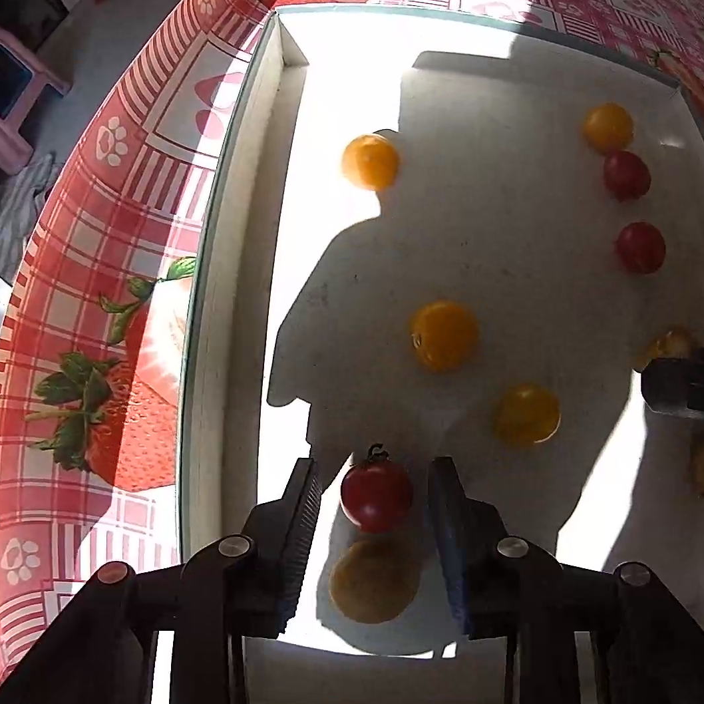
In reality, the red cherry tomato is twenty-two millimetres wide.
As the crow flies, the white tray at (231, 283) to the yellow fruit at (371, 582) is one hundred six millimetres.
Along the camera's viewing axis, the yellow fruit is one hundred four millimetres out.
